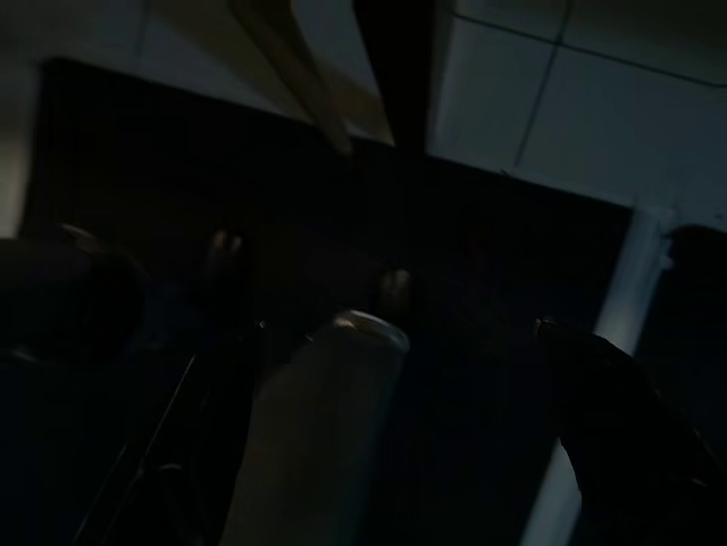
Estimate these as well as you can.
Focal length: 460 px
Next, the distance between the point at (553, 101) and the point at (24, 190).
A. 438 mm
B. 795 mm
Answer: B
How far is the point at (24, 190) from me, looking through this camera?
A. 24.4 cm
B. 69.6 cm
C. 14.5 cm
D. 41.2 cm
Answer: B
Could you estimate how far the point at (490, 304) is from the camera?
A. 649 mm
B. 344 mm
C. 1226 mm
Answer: A
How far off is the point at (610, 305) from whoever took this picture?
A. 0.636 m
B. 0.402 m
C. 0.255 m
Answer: A
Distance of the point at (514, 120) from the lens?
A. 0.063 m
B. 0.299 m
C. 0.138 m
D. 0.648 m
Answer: D
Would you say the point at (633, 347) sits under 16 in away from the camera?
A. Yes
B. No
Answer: B
